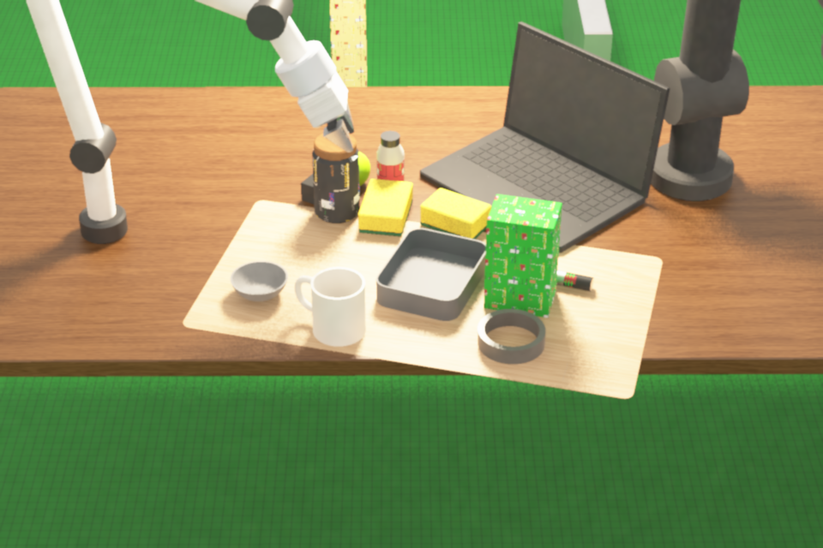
**Estimate depth: the jar at <335, 181>.
1. 15.1 ft 2. 4.0 ft 3. 7.8 ft 4. 29.5 ft**
3

**What's the z-distance of the laptop at <565, 137> from the camera?
1. 8.3 ft 2. 4.3 ft 3. 2.3 ft 4. 16.1 ft**
1

**Between the battery at <574, 281> and the laptop at <565, 137>, how far is it?
1. 0.8 ft 2. 1.2 ft**
2

**Next, the distance between the jar at <335, 181> and the spot at <726, 371>.
1. 2.1 ft 2. 4.5 ft 3. 9.7 ft**
1

